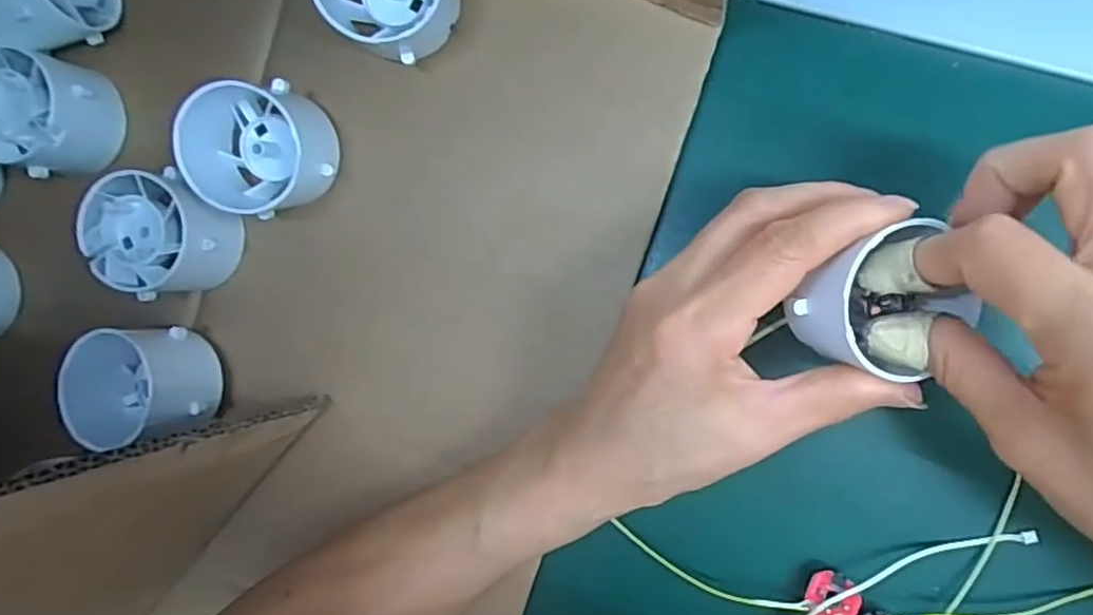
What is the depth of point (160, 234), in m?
0.261
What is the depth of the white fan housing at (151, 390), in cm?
28.5
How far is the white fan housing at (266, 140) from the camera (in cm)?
27.1
